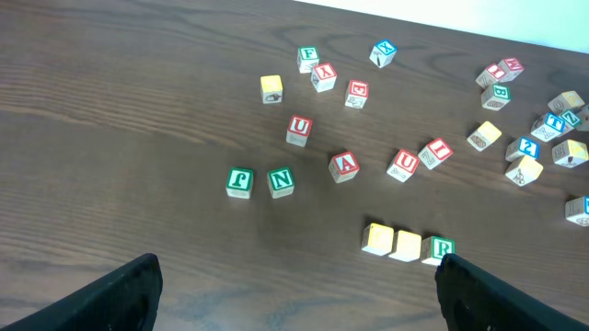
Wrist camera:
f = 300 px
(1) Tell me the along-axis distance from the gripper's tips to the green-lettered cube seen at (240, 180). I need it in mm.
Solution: roughly 265 mm
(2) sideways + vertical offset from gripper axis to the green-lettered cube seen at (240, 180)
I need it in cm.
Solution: 7.1 cm to the left / 11.4 cm down
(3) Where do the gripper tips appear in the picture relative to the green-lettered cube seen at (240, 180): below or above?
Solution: below
